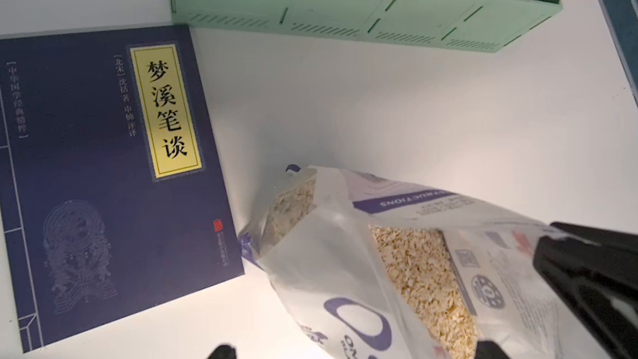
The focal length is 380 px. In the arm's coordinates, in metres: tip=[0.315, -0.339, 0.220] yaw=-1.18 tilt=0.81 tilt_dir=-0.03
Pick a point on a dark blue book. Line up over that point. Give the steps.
Dark blue book: pixel (101, 181)
Spot straight below the gripper: (244, 277)
Offset right in the image ≈ -0.097 m
Offset up in the image ≈ 0.062 m
Image right, in the arm's axes = (cos(yaw), sin(yaw)) = (cos(-1.18), sin(-1.18)) = (0.381, -0.925)
Image up, in the arm's axes = (-sin(yaw), cos(yaw)) = (0.925, 0.381)
Move = offset right × image right + offset up × image up = -0.097 × (0.381, -0.925) + 0.062 × (0.925, 0.381) = (0.020, 0.113) m
Target = tip + move = (0.315, -0.339) + (0.020, 0.113) = (0.335, -0.226) m
Distance to move = √(0.020² + 0.113²) = 0.115 m
Lined up already (within 0.02 m)? 0.115 ≥ 0.02, so no
